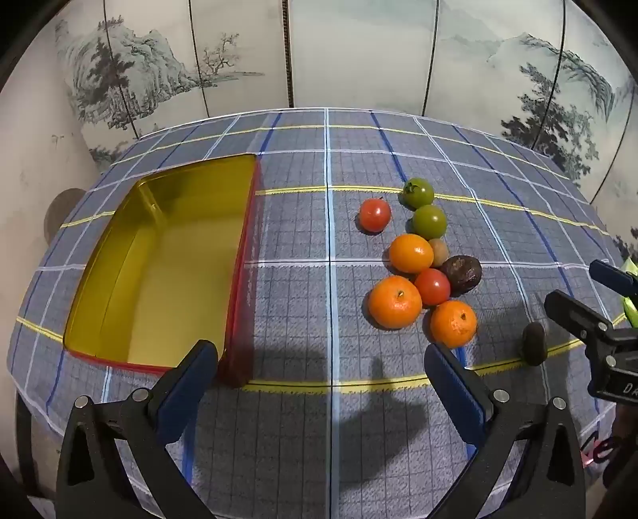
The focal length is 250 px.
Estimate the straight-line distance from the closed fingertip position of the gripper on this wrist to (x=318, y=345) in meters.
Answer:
0.05

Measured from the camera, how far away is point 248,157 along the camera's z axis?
25.0cm

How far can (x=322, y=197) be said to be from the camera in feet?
0.91

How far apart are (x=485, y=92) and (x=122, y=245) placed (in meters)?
1.10

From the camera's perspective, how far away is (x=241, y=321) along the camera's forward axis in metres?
0.15

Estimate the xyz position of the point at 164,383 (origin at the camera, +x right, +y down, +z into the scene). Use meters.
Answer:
(-0.052, 0.038, 0.063)

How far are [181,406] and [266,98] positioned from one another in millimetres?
1010

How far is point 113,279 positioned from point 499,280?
42.1 centimetres

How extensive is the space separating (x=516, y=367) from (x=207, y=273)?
0.984 feet

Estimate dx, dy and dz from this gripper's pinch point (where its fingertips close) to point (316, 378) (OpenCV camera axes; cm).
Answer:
(-0.2, 4.2, 3.1)

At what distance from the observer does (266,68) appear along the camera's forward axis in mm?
659

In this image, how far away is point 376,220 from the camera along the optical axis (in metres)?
0.23

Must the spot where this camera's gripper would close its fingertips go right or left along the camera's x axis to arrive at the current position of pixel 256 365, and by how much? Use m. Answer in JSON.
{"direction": "left", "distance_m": 0.046}

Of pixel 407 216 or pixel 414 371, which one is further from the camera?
pixel 407 216

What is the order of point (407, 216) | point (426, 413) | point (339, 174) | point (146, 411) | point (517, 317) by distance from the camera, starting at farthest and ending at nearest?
point (339, 174) > point (407, 216) > point (517, 317) > point (426, 413) > point (146, 411)

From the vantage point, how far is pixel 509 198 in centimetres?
29.4

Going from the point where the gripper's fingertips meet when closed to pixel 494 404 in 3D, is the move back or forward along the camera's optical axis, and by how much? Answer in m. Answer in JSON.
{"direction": "back", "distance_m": 0.078}

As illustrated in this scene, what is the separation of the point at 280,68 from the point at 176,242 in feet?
2.61

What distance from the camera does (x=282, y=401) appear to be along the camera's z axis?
5.98 inches

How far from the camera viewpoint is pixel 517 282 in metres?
0.20

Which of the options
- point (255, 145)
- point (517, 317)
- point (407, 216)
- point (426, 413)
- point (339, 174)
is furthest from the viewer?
point (255, 145)

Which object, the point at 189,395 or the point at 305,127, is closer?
the point at 189,395

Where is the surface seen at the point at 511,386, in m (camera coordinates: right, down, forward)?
(0.164, 0.099, 0.143)

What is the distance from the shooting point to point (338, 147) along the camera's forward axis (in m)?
0.36

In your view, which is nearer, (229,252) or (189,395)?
(189,395)

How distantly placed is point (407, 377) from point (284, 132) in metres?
0.43

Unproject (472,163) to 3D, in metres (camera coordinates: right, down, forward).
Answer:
(0.279, -0.195, 0.351)
